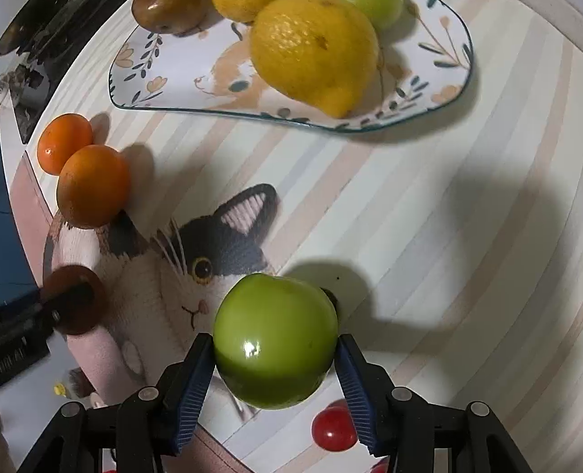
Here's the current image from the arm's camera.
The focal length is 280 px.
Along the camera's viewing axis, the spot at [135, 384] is 168 millimeters out.
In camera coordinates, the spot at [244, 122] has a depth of 168 millimeters.
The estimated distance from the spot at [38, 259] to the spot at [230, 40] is 309 millimeters.
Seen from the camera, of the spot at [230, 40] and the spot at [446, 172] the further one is the spot at [230, 40].
